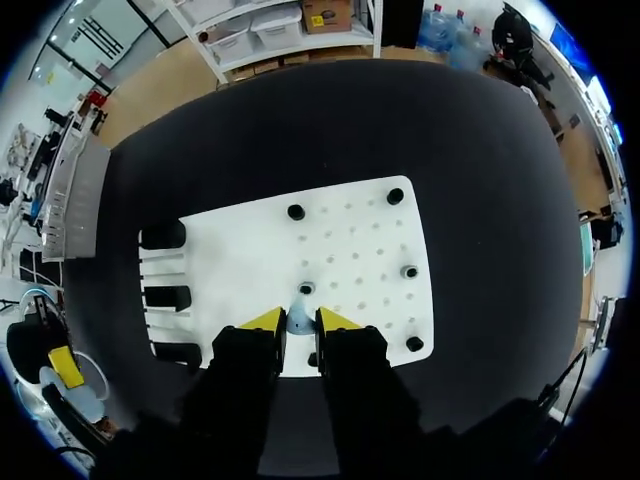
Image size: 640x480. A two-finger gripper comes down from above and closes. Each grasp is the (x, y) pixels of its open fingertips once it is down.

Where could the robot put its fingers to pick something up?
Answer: [[168, 217], [169, 261]]

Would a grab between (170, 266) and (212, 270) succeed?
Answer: No

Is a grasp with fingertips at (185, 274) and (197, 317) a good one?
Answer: Yes

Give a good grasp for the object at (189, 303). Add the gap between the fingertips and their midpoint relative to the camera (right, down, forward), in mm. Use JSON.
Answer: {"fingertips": [[186, 263], [199, 328]], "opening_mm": 61, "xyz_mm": [-106, 58, 167]}

